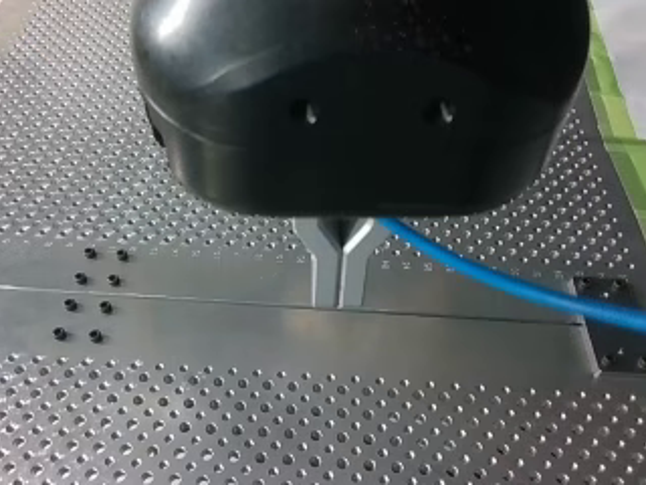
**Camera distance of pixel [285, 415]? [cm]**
46.9 cm

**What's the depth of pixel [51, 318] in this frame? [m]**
0.516 m

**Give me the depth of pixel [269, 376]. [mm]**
491 mm

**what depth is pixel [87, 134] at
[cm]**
68.2 cm

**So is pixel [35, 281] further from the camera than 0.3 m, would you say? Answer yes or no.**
Yes

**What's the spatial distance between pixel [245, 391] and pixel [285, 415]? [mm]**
38 mm

